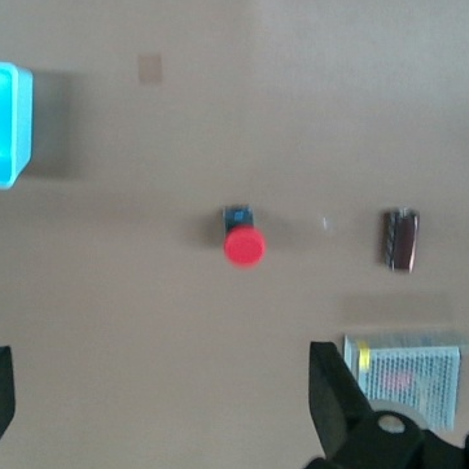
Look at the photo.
**Question:** Is the red button near (245, 245) at a distance of less than 10 centimeters from the tips of the gripper fingers? True or false?
**Answer:** false

